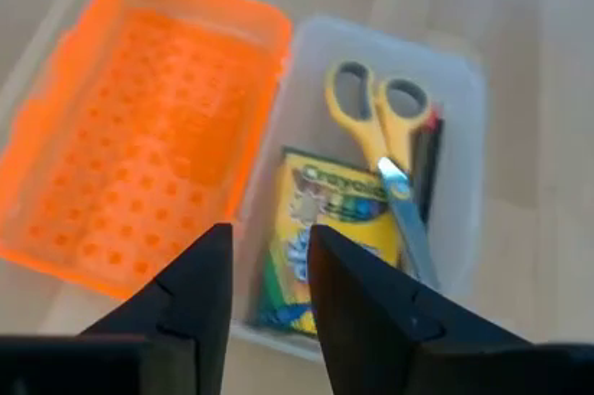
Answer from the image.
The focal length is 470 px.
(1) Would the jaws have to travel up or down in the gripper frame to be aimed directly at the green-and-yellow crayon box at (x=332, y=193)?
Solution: Down.
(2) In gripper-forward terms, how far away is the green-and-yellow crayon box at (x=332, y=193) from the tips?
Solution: About 0.148 meters.
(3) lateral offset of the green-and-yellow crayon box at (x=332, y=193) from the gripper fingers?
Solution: 0.048 meters right.
